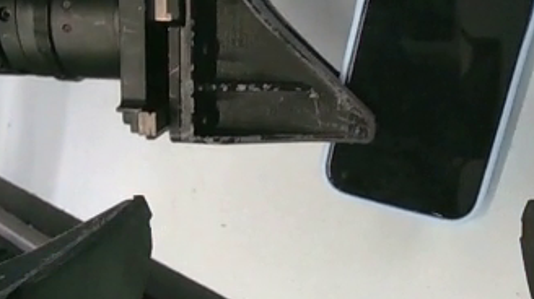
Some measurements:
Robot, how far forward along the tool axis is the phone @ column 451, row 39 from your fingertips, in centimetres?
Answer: Roughly 13.5 centimetres ahead of the tips.
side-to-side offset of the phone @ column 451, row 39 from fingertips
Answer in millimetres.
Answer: Maybe 51 millimetres to the right.
